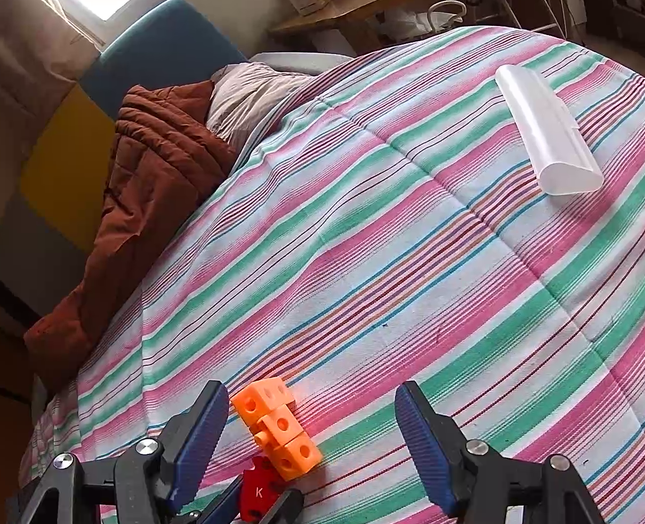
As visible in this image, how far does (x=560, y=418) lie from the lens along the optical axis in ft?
0.336

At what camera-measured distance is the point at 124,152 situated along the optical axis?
1.286 feet

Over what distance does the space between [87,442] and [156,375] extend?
0.610ft

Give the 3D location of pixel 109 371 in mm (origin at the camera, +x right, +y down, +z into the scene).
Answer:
(-273, 131, 306)

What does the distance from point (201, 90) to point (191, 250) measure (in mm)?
365

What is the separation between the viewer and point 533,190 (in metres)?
0.172

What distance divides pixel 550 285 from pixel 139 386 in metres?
0.363

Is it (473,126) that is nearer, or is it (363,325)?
(363,325)

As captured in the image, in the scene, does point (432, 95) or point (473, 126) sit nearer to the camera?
point (473, 126)

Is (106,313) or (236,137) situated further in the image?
(236,137)

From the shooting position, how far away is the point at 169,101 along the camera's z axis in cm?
44.8

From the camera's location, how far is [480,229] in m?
0.180

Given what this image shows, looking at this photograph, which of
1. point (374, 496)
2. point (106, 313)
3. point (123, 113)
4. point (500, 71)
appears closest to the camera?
point (374, 496)

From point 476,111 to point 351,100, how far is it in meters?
0.150

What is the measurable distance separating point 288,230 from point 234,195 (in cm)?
10.6

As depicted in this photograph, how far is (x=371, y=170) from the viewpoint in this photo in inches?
9.82

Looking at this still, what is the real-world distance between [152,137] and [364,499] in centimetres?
48.1

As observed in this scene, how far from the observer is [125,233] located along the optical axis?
13.63 inches

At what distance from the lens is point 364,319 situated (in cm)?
18.8

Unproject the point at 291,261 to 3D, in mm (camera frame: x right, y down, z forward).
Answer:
(-24, -1, 244)

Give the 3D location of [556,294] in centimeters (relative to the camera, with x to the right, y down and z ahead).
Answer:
(13.0, 1.3, 13.5)

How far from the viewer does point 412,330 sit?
0.555ft

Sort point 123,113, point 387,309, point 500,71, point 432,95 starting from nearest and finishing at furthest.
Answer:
point 387,309
point 500,71
point 432,95
point 123,113
